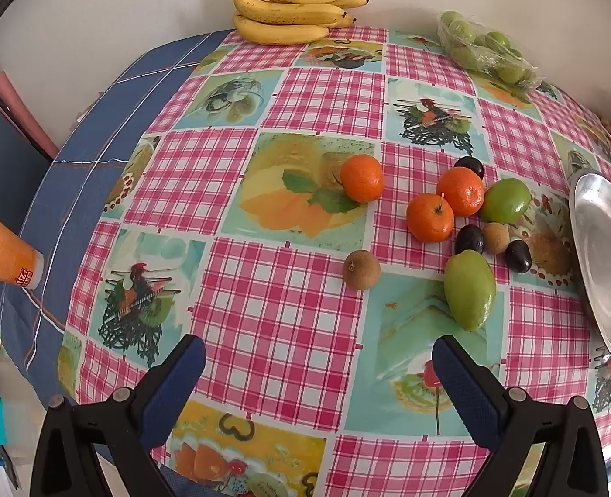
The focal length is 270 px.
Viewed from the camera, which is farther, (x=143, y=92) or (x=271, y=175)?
(x=143, y=92)

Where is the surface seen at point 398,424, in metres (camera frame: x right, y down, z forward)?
(0.061, 0.117, 0.143)

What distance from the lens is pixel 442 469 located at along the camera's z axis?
12.2 centimetres

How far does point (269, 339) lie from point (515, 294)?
0.198m

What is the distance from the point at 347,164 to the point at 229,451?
0.228m

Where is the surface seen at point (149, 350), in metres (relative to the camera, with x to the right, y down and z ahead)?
(-0.130, 0.082, 0.181)

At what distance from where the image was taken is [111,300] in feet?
0.661

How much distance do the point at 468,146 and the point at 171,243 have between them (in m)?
0.304

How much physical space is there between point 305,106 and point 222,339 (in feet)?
0.801

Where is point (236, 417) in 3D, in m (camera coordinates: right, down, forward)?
(-0.050, 0.117, 0.156)

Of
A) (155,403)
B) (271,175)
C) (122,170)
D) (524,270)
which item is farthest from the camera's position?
(122,170)

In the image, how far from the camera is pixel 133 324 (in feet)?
0.626

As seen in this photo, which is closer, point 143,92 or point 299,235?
point 299,235

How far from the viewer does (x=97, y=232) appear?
0.236 meters

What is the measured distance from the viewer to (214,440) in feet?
0.492

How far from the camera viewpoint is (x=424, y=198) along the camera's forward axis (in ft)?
0.582

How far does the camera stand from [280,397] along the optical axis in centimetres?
16.0

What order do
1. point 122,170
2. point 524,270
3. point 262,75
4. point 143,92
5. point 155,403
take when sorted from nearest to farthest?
1. point 155,403
2. point 524,270
3. point 122,170
4. point 262,75
5. point 143,92

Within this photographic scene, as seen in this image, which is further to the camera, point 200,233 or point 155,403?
point 200,233

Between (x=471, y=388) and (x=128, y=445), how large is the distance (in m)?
0.103

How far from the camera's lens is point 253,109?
0.894ft

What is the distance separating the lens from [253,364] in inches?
6.74

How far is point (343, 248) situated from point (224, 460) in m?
0.185
